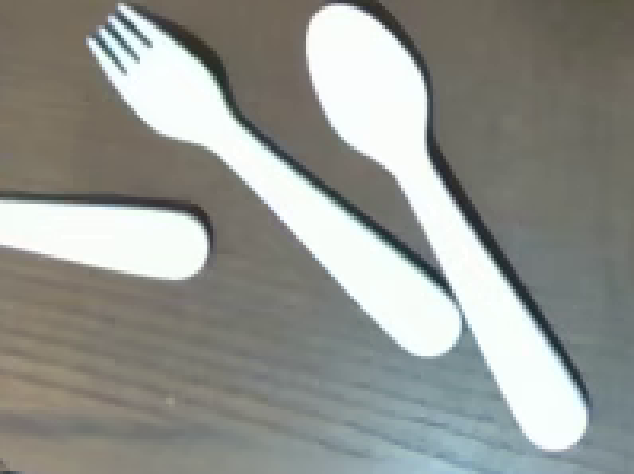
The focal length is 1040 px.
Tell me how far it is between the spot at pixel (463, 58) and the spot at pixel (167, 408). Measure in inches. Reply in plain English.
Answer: As the crow flies, the spot at pixel (463, 58) to the spot at pixel (167, 408) is 6.1 inches.
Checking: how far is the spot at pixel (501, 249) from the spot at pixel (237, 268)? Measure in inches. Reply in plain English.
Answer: The segment joining the spot at pixel (501, 249) and the spot at pixel (237, 268) has a length of 3.5 inches.
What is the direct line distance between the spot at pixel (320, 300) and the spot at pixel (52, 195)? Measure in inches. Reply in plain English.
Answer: Between the spot at pixel (320, 300) and the spot at pixel (52, 195), the distance is 3.9 inches.
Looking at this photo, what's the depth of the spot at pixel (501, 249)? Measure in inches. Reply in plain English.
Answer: Measured from the camera, the spot at pixel (501, 249) is 13.3 inches away.
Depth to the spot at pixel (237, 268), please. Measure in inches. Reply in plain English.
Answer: The camera sees the spot at pixel (237, 268) at a depth of 14.2 inches.
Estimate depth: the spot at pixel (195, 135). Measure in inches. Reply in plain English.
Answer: The camera's distance to the spot at pixel (195, 135) comes out to 14.2 inches.
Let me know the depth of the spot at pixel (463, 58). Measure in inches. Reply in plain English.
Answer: Along the camera's viewing axis, the spot at pixel (463, 58) is 13.4 inches out.
